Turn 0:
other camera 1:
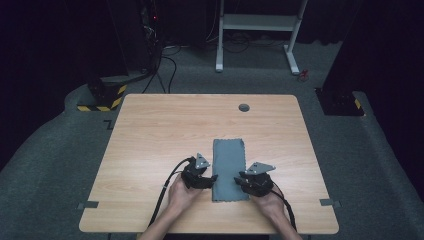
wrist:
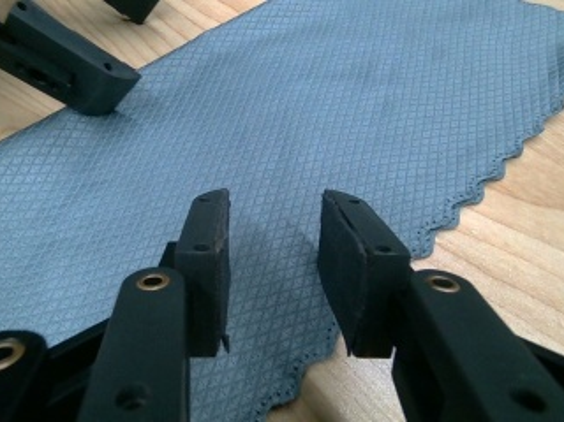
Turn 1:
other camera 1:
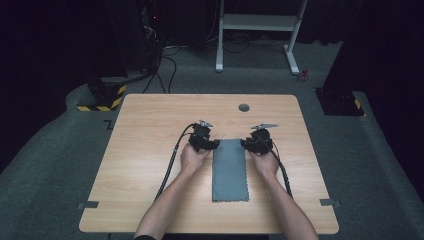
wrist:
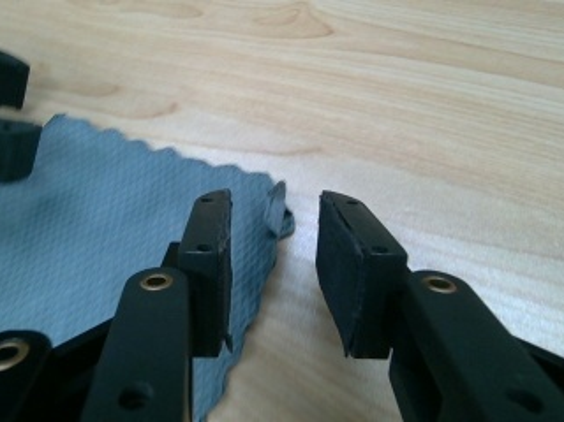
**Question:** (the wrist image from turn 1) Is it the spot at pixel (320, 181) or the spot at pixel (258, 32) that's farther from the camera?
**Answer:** the spot at pixel (258, 32)

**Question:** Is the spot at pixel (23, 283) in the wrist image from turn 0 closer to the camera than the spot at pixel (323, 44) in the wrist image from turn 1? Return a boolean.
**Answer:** true

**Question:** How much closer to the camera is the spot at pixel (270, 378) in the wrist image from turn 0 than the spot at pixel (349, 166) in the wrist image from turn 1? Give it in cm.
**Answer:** 4.5 centimetres

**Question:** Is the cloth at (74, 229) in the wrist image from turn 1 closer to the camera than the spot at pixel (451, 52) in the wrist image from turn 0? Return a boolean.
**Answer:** true

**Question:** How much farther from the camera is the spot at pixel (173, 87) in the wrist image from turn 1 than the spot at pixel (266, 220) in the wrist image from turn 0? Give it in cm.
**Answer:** 4.8 centimetres

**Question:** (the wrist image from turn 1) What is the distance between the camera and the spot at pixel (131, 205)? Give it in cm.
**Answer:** roughly 14.1 centimetres

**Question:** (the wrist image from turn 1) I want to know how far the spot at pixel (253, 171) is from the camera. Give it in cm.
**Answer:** roughly 14.3 centimetres

